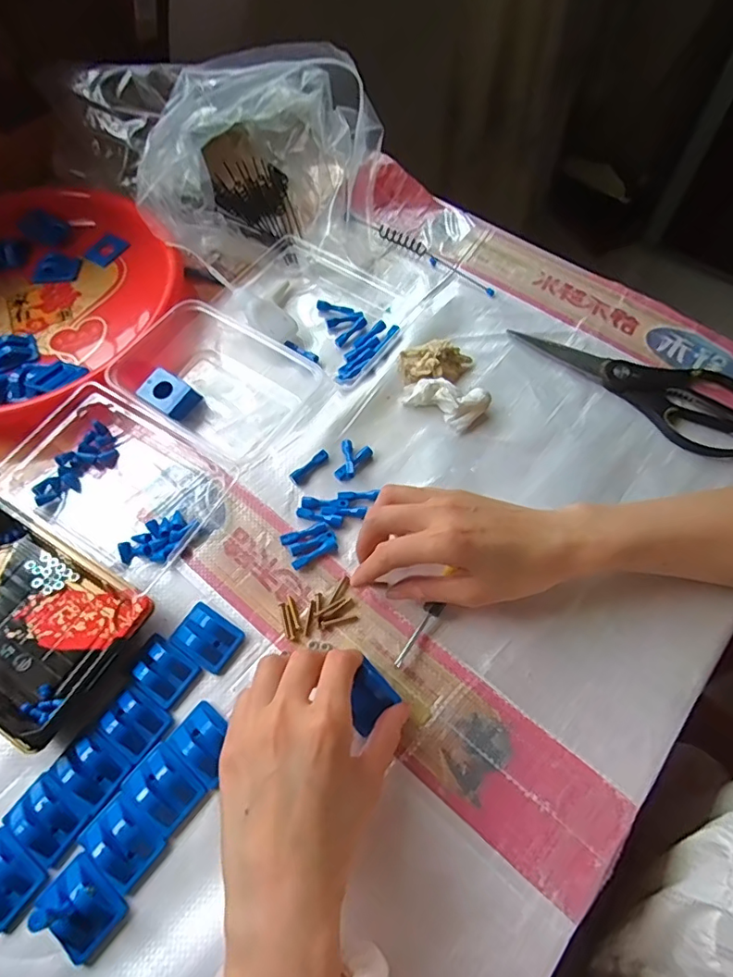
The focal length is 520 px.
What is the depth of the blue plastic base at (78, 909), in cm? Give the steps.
Endpoints: (92, 859), (32, 932)
Physical size ≈ 5.1 cm
Apparent size = √((92 − 32)² + (932 − 859)²) = 94 px
Depth = focal length × physical size ÷ apparent size = 520 × 5.1 ÷ 94 = 28.2 cm
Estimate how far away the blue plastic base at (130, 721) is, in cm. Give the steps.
Endpoints: (152, 701), (113, 744)
Physical size ≈ 3.8 cm
Apparent size = √((152 − 113)² + (744 − 701)²) = 58 px
Depth = focal length × physical size ÷ apparent size = 520 × 3.8 ÷ 58 = 34.1 cm
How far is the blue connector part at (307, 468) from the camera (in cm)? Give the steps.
Endpoints: (292, 483), (328, 454)
Physical size ≈ 3.8 cm
Apparent size = √((328 − 292)² + (483 − 454)²) = 46 px
Depth = focal length × physical size ÷ apparent size = 520 × 3.8 ÷ 46 = 43.0 cm
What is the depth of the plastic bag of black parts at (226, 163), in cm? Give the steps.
Endpoints: (83, 127), (381, 127)
Physical size ≈ 31.1 cm
Apparent size = 381 − 83 = 298 px
Depth = focal length × physical size ÷ apparent size = 520 × 31.1 ÷ 298 = 54.3 cm
